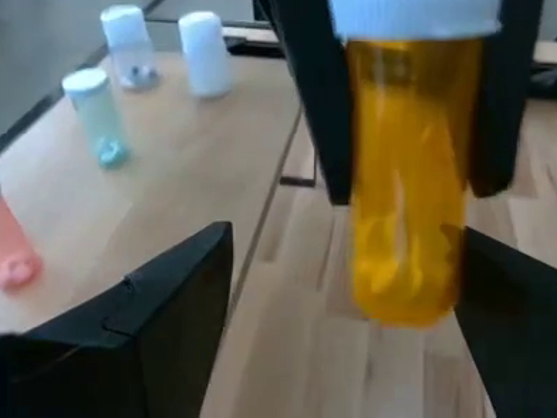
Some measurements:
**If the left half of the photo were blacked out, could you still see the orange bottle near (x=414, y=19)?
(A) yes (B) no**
A

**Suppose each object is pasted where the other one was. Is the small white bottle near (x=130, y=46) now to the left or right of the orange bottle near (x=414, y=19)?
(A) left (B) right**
B

